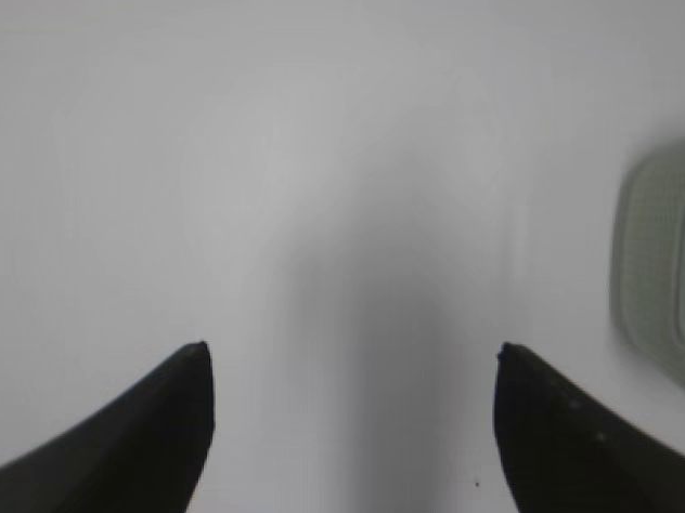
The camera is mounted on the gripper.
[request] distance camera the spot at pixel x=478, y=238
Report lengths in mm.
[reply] I'd say 323 mm.
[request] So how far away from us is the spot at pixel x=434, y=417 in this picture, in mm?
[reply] Close to 335 mm.
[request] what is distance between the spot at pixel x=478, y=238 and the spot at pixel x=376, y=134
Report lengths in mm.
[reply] Just about 88 mm.
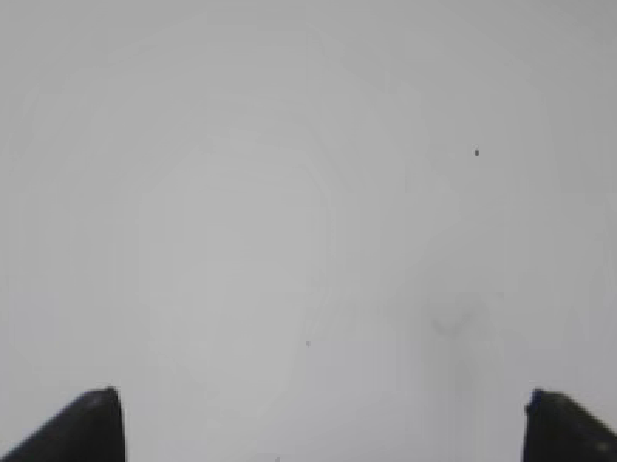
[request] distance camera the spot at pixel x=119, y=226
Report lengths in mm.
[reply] I'd say 331 mm.
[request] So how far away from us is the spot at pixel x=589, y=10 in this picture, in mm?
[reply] Close to 370 mm.
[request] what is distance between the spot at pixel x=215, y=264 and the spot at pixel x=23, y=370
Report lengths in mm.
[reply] Just about 88 mm.
